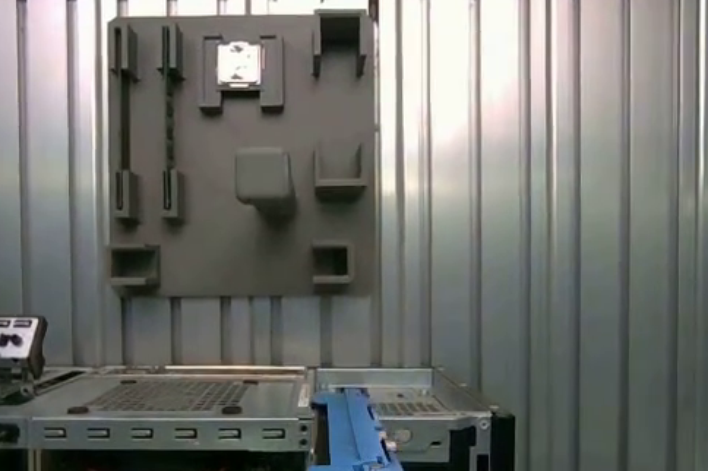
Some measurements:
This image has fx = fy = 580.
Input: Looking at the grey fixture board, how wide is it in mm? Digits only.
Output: 203
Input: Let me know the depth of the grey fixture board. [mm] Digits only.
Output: 313
